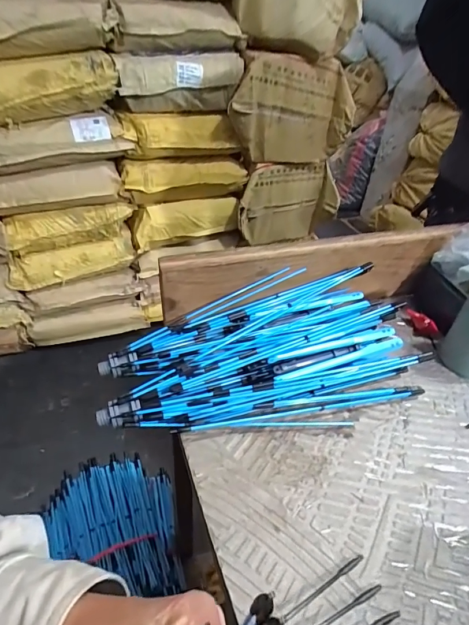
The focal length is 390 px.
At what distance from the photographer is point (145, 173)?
1248mm

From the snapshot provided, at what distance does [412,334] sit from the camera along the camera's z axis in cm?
49.9

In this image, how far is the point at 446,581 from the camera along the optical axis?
0.281m

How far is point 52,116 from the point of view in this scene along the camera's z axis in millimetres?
1061

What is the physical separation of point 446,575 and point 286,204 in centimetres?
131.7

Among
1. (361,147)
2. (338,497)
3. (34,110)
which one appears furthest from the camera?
(361,147)

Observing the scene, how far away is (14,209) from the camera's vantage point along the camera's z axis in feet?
3.804

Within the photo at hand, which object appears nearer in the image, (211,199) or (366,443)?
(366,443)

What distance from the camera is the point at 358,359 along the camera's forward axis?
1.307 feet

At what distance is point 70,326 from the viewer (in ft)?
4.631

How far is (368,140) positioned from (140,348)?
235.0 cm

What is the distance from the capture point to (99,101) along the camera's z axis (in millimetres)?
1093

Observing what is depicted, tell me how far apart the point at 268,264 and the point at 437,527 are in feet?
0.940

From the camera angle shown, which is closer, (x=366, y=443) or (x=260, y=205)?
(x=366, y=443)

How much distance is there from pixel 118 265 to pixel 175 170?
1.227ft

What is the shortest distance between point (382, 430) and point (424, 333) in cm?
17.6

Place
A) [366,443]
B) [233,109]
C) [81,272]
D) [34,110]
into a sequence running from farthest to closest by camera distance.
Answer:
[81,272] → [233,109] → [34,110] → [366,443]

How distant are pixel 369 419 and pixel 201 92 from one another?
1098 mm

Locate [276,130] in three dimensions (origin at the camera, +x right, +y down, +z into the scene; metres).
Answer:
(0.135, -0.586, 1.265)

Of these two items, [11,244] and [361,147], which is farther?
[361,147]

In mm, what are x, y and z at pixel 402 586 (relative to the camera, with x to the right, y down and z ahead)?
(118, 193, 276)

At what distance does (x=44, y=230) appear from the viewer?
4.057 ft

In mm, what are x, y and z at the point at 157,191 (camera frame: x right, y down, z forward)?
(-256, -402, 1303)
